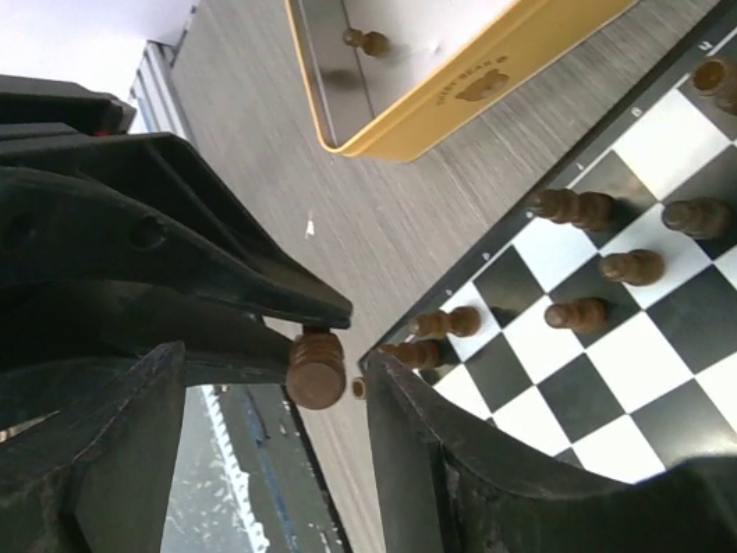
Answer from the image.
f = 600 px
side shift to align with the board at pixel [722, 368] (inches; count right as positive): 6.6
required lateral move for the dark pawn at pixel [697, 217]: right
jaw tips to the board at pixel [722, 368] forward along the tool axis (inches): 1.5
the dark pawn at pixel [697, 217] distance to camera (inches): 8.4
